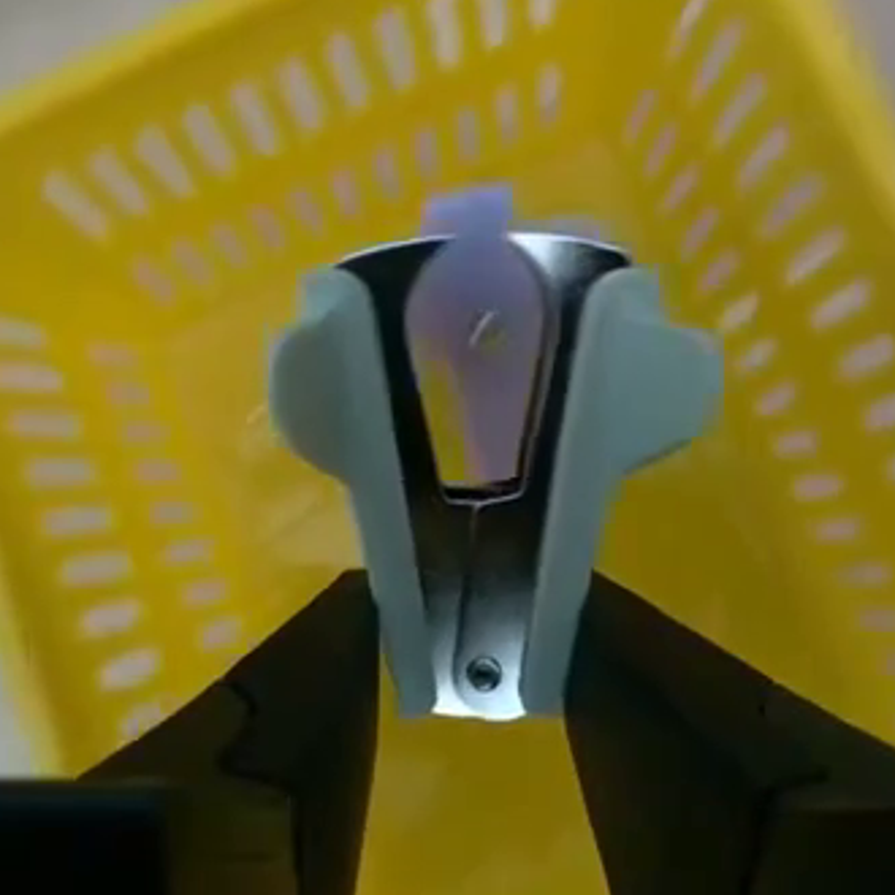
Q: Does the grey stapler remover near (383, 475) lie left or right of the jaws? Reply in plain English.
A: Pretty sure it's left.
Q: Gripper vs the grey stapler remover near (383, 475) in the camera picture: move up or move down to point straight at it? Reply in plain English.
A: Should be up.
